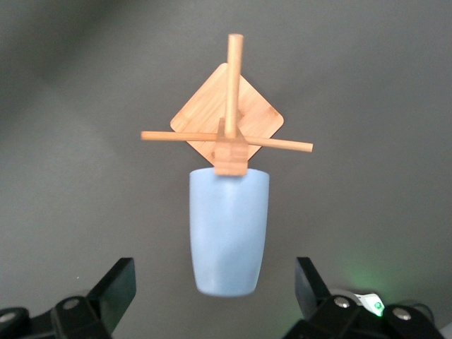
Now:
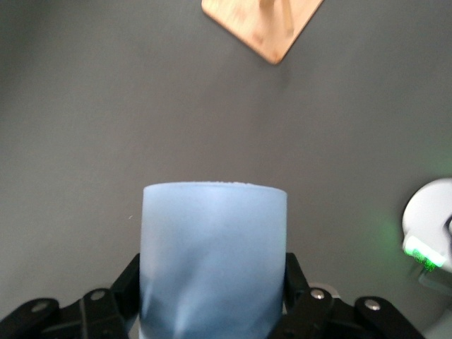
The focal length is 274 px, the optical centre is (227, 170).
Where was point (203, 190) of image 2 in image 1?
moved
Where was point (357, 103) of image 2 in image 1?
[290, 219]
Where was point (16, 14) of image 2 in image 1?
[7, 95]
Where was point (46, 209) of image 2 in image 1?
[0, 257]
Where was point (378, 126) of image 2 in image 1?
[305, 240]
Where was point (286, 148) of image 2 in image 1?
hidden
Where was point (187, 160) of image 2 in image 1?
[137, 238]
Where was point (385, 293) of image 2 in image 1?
out of view
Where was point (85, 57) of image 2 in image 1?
[62, 140]
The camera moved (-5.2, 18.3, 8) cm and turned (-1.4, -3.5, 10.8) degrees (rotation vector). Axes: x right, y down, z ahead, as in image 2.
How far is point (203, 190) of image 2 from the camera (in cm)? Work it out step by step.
Match in image 1: it moved, so can't triangulate
Depth by eye ≈ 10.9 cm
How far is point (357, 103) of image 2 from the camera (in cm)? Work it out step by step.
Match in image 1: (290, 219)
Lens distortion: small
With the camera's turn undone = (290, 219) rotated by (1.4, 3.5, -10.8) degrees = (315, 199)
Disparity in y = 199 − 103 = 96 px
Pixels from centre = 199 − 170 = 29 px
Depth = (focal length × move down − pixels from centre × move ahead) / disparity = (274 × 18.3 − 29 × 8) / 96 = (5014.2 − 232) / 96 = 4782.2 / 96 = 49.8 cm
